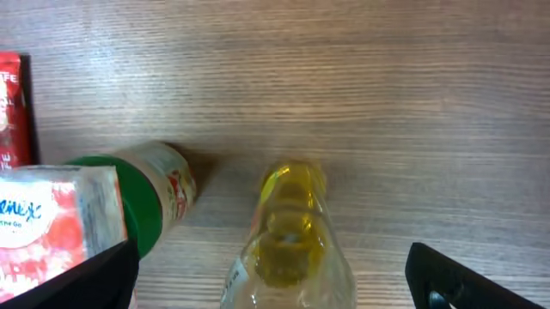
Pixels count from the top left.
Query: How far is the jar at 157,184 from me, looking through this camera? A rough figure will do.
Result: 0.16 metres
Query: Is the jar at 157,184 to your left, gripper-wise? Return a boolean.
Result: True
